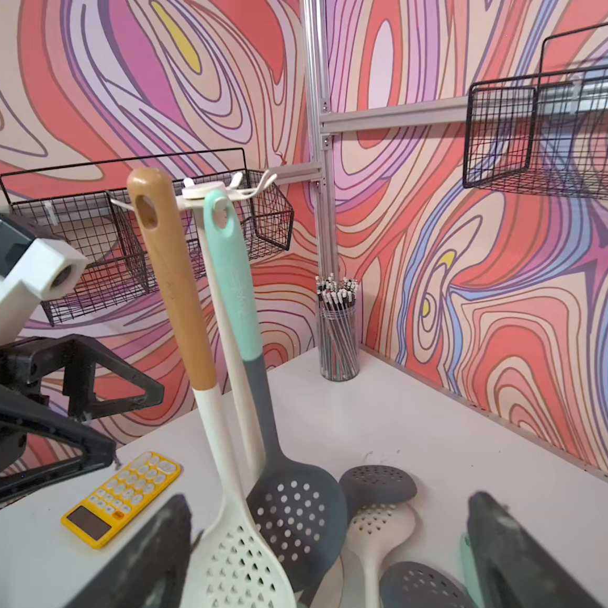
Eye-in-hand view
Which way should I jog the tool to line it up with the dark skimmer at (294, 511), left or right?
Left
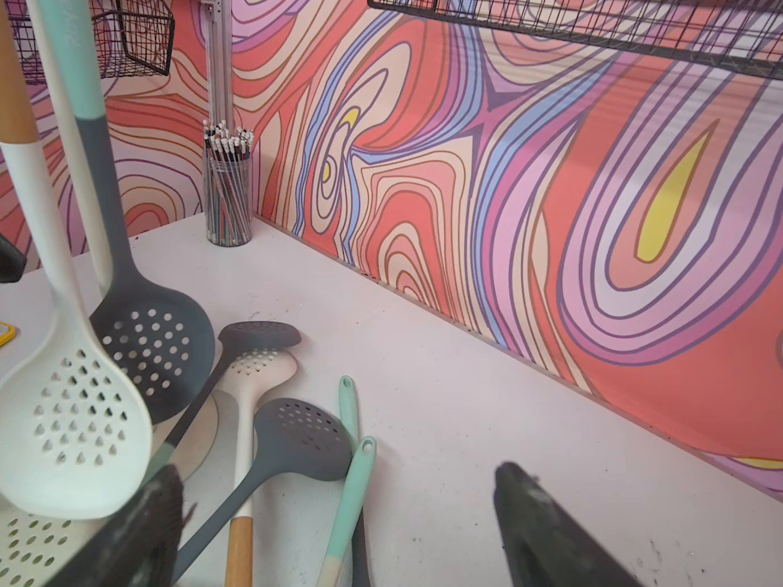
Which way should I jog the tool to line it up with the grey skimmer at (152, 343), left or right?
Left
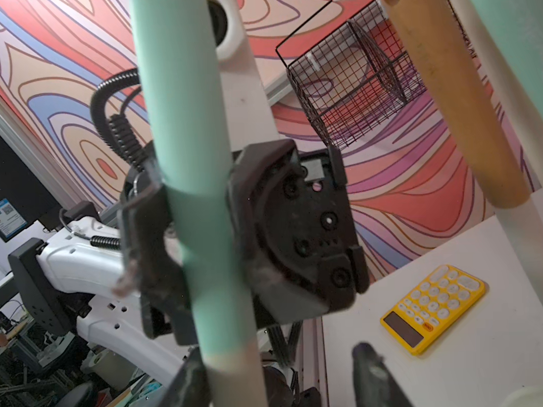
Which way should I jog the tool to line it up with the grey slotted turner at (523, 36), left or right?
Right
